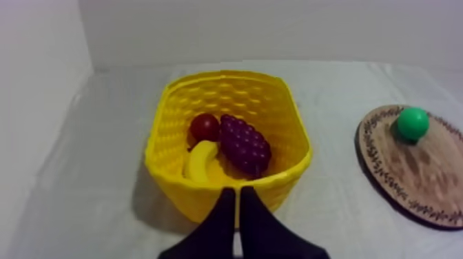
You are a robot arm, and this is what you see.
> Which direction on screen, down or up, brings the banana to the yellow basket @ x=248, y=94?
Up.
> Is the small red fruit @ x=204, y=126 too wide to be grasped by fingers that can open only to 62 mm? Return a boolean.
False
